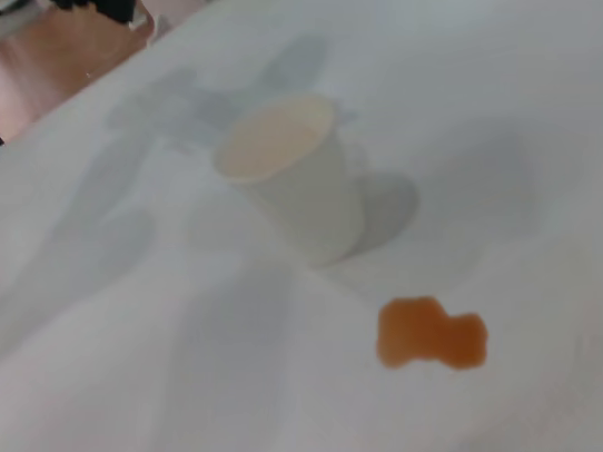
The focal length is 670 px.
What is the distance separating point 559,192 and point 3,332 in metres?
0.389

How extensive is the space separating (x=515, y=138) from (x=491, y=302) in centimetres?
12.6

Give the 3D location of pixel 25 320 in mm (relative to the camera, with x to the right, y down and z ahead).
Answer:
(-200, 68, 496)

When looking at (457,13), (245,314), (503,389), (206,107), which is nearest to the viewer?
(503,389)

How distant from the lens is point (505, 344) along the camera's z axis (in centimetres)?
31.2

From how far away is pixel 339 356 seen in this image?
1.143 ft

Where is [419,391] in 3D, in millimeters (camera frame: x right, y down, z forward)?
(55, 77, 314)

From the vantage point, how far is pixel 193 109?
0.627 metres

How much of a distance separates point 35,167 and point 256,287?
0.371 meters

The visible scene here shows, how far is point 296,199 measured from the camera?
36.2 centimetres

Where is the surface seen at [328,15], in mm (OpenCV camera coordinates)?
(26, -204, 650)

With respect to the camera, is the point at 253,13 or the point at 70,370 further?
the point at 253,13

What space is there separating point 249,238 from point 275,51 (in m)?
0.259

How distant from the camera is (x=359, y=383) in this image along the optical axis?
33.2 centimetres

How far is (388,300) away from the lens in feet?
1.187

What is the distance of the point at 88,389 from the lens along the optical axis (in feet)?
1.357

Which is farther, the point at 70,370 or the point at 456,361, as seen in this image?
the point at 70,370

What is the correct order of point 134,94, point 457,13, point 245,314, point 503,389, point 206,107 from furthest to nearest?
point 134,94 > point 206,107 > point 457,13 > point 245,314 > point 503,389

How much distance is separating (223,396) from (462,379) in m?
0.129

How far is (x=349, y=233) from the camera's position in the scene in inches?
15.51

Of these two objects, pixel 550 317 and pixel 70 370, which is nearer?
pixel 550 317

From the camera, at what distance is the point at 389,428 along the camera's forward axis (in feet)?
1.010

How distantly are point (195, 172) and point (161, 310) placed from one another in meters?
0.146
